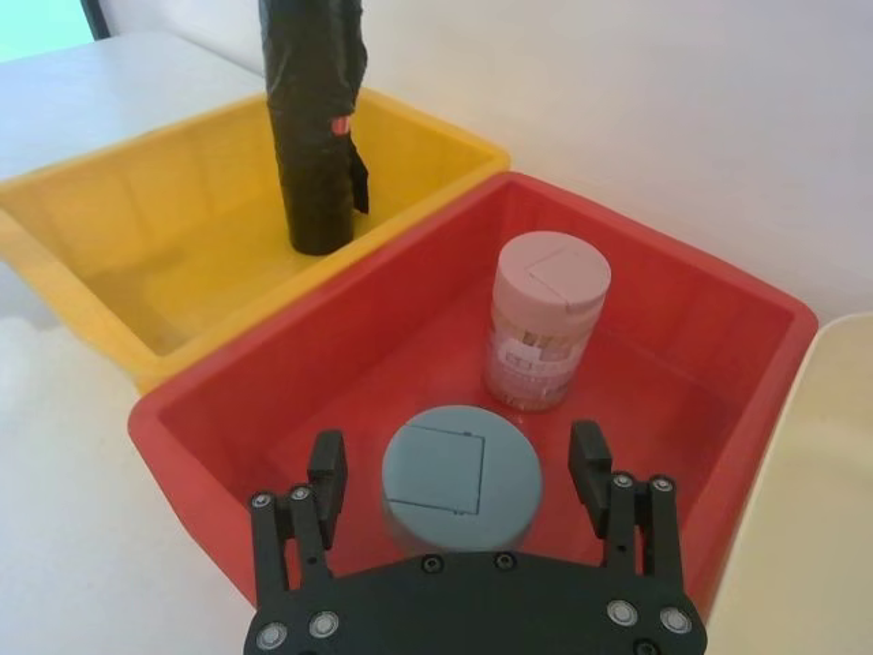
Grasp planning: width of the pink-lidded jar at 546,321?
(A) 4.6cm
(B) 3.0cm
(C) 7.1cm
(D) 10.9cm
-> A
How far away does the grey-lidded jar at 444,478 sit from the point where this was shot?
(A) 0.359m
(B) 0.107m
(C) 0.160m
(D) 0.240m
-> C
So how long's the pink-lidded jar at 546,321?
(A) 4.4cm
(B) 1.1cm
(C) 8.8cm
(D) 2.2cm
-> C
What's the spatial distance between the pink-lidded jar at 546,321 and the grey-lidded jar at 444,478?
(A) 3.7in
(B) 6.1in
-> A
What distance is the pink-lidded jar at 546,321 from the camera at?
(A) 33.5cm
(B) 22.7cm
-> B
